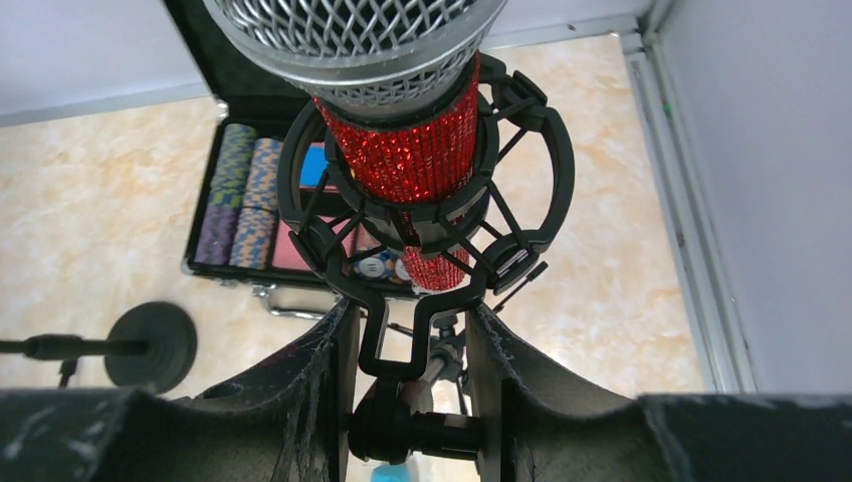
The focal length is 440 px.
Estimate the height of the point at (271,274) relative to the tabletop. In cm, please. Around 4.1 cm.
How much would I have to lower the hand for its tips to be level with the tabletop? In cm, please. Around 34.5 cm.
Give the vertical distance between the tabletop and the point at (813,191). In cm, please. Around 12.1 cm.
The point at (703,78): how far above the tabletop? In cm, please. Around 3.4 cm.
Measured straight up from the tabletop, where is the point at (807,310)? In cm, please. Around 7.3 cm.
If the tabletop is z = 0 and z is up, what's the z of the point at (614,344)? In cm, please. Around 0.0 cm.
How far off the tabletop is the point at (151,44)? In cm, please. Around 6.5 cm.
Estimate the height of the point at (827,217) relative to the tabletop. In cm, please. Around 12.5 cm.
